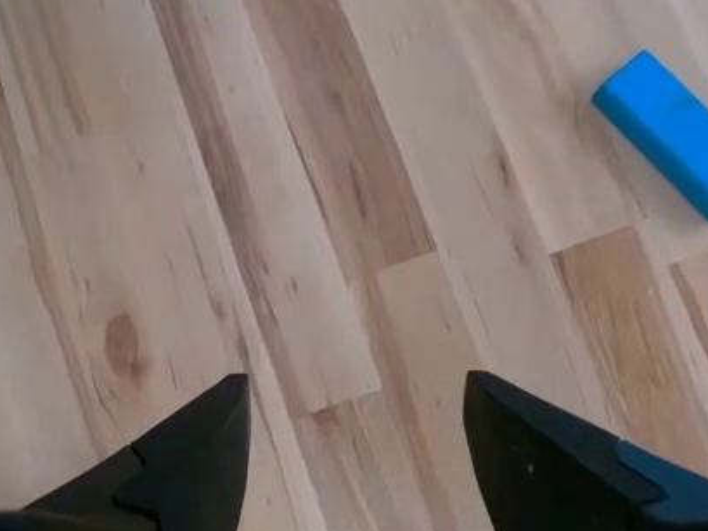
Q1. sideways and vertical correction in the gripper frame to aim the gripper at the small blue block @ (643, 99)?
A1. right: 12.8 centimetres and up: 5.2 centimetres

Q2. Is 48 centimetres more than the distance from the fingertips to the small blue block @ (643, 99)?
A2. yes

